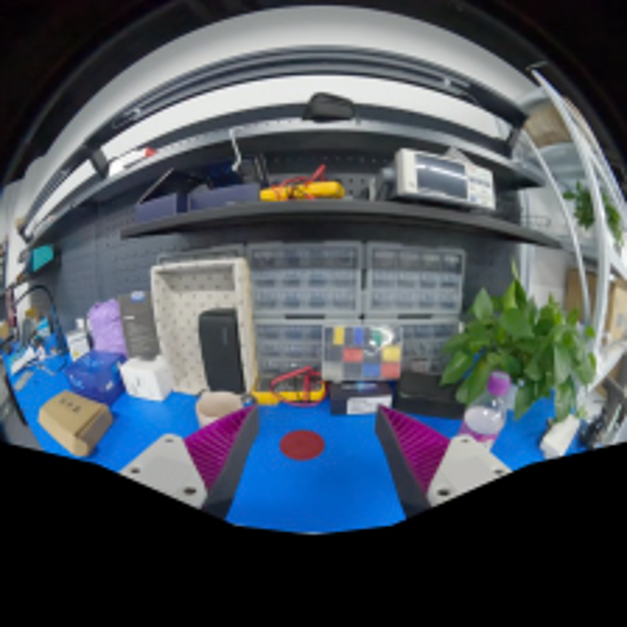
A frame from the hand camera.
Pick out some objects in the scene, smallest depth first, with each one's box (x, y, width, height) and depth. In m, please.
- clear plastic bottle: [459, 372, 50, 79], 0.210 m
- red round disc: [280, 431, 45, 31], 0.427 m
- beige cup: [196, 392, 48, 36], 0.446 m
- blue box: [134, 193, 54, 31], 0.466 m
- blue box: [188, 182, 72, 31], 0.502 m
- white box: [120, 355, 54, 45], 0.512 m
- black power bank: [199, 308, 47, 87], 0.534 m
- colorful compartment box: [322, 325, 81, 58], 0.570 m
- beige pegboard bin: [151, 258, 107, 137], 0.584 m

